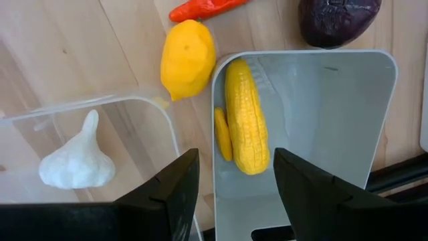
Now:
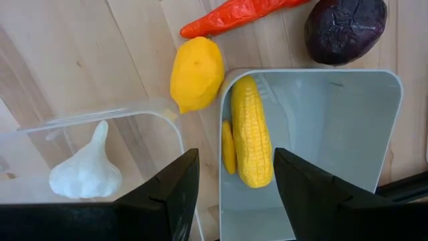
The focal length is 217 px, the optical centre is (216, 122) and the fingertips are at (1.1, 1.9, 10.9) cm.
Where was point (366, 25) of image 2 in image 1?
[361, 5]
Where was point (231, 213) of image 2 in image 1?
[226, 200]
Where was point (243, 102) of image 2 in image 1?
[238, 87]
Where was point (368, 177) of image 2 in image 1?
[361, 167]
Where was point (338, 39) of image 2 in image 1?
[332, 20]
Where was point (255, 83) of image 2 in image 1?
[248, 66]
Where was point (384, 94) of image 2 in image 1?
[379, 76]
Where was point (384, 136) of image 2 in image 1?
[377, 122]
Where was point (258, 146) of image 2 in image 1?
[254, 132]
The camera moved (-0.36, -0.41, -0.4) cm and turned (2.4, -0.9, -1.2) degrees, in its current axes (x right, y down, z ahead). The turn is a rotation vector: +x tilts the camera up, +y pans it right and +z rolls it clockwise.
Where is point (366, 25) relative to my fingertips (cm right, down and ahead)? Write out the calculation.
Same point in image 1: (361, 5)
Lens distortion: small
With the camera's turn undone = (361, 5) rotated by (-2.4, 0.9, 1.2) degrees = (365, 18)
Disparity in y = 18 − 25 = -7 px, too small to triangulate
Estimated depth ≈ 16.6 cm
Right of the camera ≈ 11.7 cm
Down from the camera ≈ -7.5 cm
From the fingertips = (right, down, depth) − fingertips = (11.7, -7.5, 16.6) − (1.1, 1.9, 10.9) = (10.6, -9.4, 5.7) cm
Is that point where the fingertips would close? no
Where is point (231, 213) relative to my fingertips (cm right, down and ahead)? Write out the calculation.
Same point in image 1: (226, 200)
Lens distortion: small
With the camera's turn undone = (226, 200) rotated by (-2.4, 0.9, 1.2) degrees = (228, 211)
Disparity in x = 228 − 231 = -3 px, too small to triangulate
Estimated depth ≈ 27.3 cm
Right of the camera = (x − centre x) × depth / focal length = (231 − 216) × 27.3 / 217 = 1.9 cm
Down from the camera = (y − centre y) × depth / focal length = (213 − 122) × 27.3 / 217 = 11.4 cm
From the fingertips = (right, down, depth) − fingertips = (1.9, 11.4, 27.3) − (1.1, 1.9, 10.9) = (0.8, 9.5, 16.4) cm
Is that point where the fingertips would close? no
